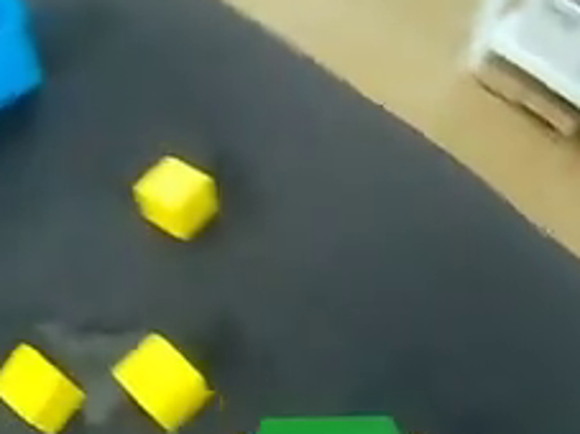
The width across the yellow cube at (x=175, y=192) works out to 0.044 m.
